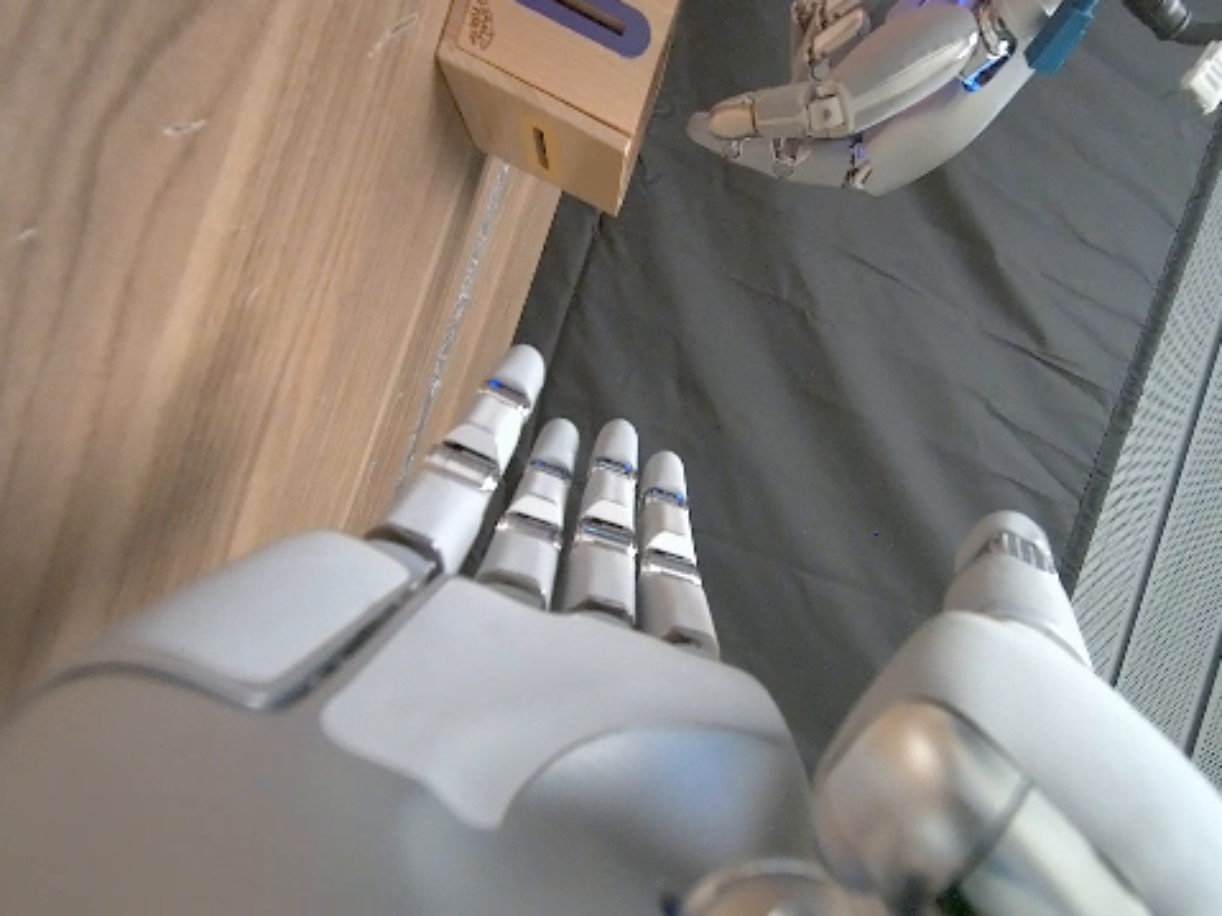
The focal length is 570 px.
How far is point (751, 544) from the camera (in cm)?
73.9
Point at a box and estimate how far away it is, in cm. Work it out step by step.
Position in the image: (549, 59)
Endpoints: (440, 44), (650, 107)
Span in pixels = √((650 - 440)² + (107 - 44)²) = 219 px
Physical span ≈ 9.4 cm
Distance from the camera = focal length · physical span / span in pixels = 570 · 9.4 / 219 = 24.5 cm
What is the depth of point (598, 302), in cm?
68.9
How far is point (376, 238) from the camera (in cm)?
24.9
